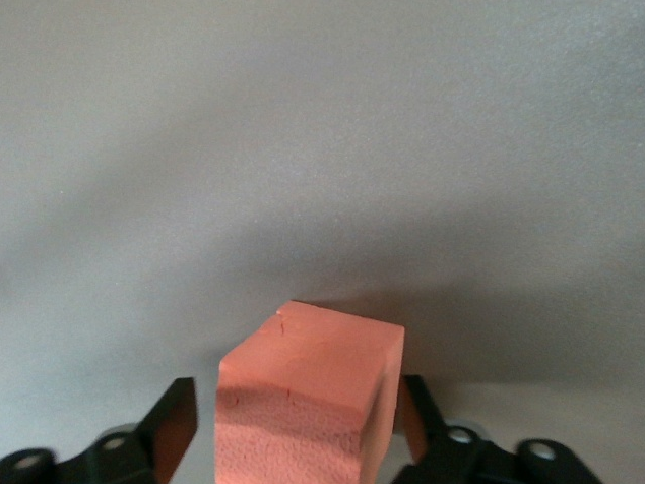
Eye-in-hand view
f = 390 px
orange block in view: true
